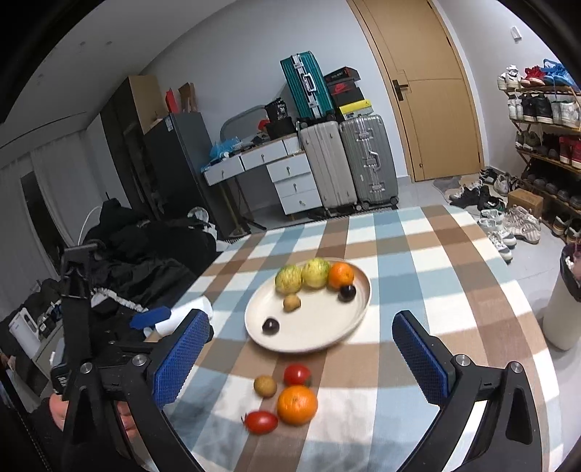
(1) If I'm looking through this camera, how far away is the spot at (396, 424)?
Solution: 0.150 m
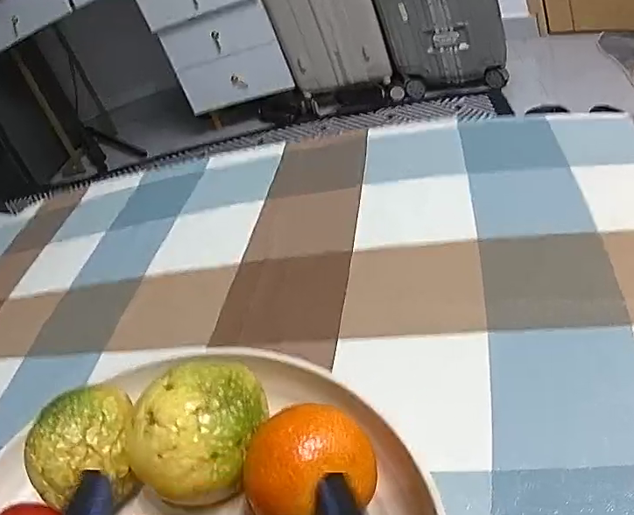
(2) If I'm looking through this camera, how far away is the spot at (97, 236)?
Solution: 0.382 m
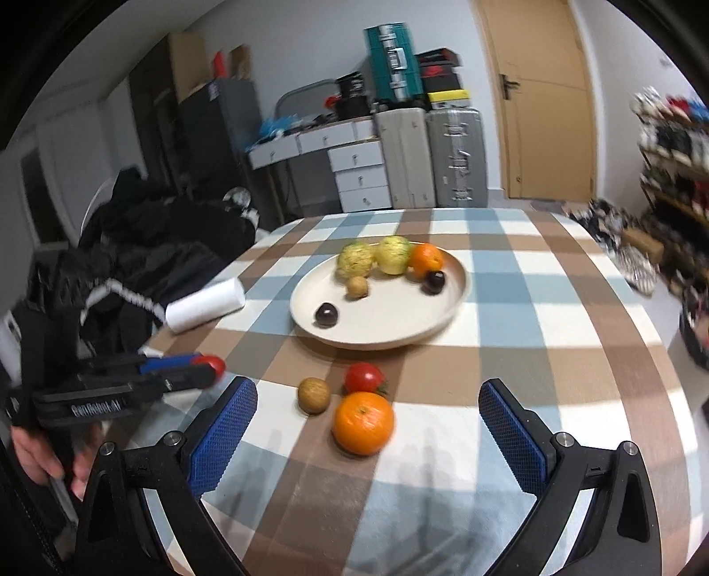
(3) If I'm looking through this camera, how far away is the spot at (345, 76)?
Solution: 1.255 m
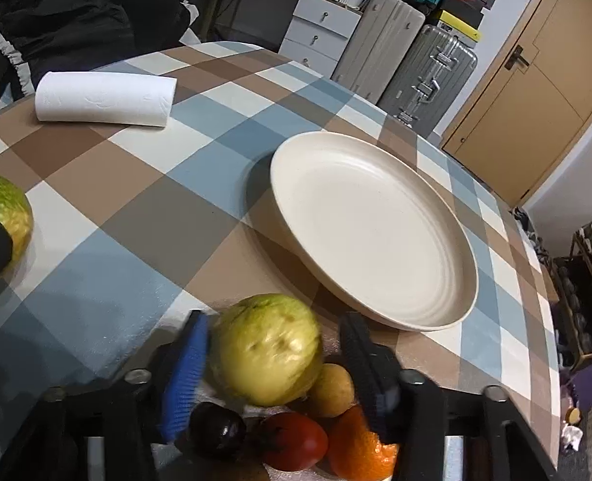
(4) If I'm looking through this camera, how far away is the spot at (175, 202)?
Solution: 0.180 m
